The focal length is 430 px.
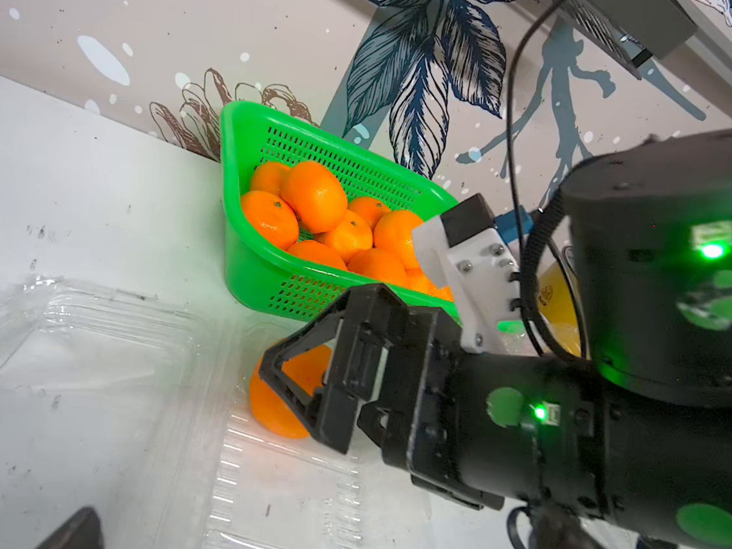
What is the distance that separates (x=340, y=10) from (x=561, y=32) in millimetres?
309

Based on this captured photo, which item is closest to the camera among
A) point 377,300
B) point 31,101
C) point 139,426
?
point 377,300

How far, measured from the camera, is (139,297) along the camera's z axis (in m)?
0.351

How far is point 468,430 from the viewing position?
18.4 cm

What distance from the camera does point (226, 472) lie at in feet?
0.979

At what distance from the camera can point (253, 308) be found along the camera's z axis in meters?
0.415

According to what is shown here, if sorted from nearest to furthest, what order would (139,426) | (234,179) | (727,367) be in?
(727,367), (139,426), (234,179)

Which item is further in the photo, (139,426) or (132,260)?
(132,260)

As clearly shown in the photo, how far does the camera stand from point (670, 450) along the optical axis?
0.145m

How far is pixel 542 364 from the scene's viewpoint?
184 millimetres

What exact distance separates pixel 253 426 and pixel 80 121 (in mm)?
388

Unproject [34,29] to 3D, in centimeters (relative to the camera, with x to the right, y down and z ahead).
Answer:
(-37.6, -26.1, 44.8)

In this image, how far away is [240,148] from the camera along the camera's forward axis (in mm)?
494

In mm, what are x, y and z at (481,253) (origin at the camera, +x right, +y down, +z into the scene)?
(59, -10, 237)

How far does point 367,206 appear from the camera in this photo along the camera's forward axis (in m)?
0.575

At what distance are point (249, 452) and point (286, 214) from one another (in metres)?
0.226

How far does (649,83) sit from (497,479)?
734 millimetres

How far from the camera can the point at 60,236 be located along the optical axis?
0.345m

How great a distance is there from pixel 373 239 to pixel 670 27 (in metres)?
0.350

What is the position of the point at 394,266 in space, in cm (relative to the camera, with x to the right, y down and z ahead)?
(2.8, -0.8, 48.0)

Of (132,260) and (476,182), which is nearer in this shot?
(132,260)

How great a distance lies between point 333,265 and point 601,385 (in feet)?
0.988
